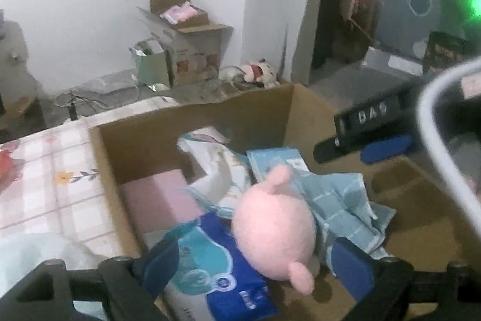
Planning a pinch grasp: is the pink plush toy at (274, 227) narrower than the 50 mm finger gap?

No

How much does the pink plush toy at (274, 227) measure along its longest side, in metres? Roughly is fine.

0.10 m

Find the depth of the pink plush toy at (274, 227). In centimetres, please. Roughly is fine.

26 cm

